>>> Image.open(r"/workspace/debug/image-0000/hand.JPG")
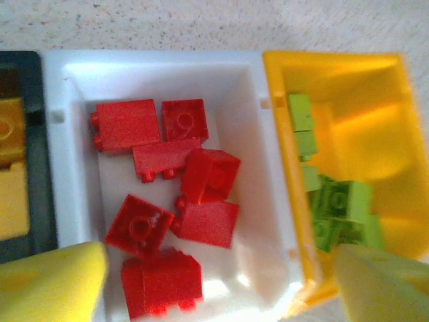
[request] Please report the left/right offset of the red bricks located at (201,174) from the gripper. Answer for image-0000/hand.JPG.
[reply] left 1.1 cm
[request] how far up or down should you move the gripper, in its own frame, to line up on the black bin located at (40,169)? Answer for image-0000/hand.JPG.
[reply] up 1.5 cm
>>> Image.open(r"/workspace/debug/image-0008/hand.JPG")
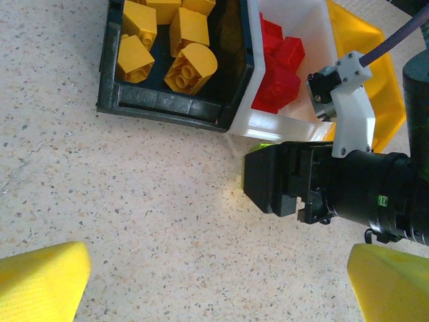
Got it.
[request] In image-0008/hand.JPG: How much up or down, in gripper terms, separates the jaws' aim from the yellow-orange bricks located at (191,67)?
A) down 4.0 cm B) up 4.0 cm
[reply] B
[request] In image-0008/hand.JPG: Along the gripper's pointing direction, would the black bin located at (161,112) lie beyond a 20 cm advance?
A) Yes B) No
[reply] B
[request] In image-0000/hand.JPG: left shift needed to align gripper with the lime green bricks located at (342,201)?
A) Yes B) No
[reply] B
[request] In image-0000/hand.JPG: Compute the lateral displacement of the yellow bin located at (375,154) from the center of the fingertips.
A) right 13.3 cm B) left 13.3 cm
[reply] A
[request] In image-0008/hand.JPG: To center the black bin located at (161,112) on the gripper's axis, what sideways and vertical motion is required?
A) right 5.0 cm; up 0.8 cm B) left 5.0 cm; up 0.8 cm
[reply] B
